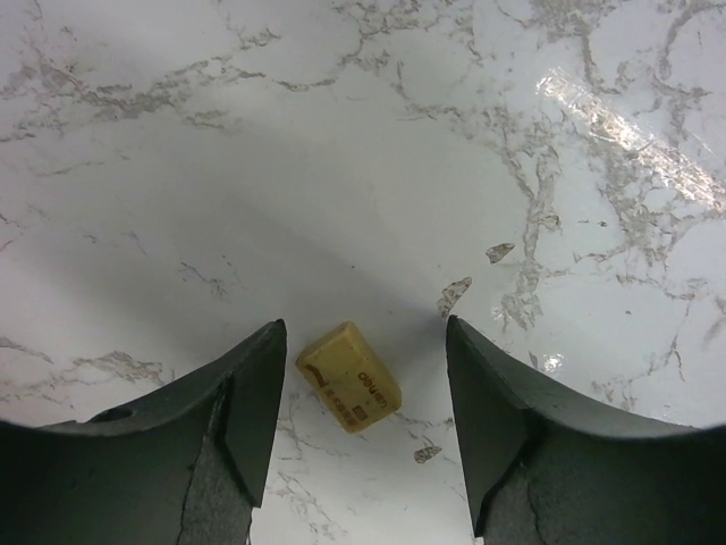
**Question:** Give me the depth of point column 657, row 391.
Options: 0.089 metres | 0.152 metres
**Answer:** 0.152 metres

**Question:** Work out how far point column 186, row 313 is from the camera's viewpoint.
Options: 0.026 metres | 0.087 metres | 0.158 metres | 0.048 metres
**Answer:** 0.158 metres

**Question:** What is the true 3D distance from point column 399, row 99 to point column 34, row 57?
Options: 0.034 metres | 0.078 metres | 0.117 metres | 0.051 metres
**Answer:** 0.117 metres

